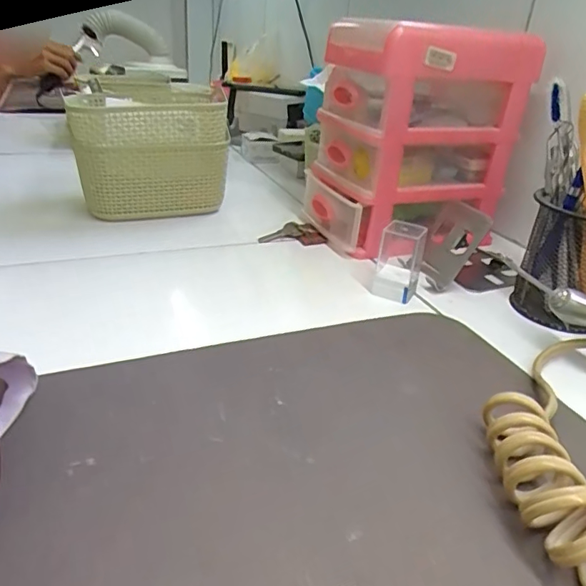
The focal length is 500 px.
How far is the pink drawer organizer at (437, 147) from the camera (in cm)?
52.6
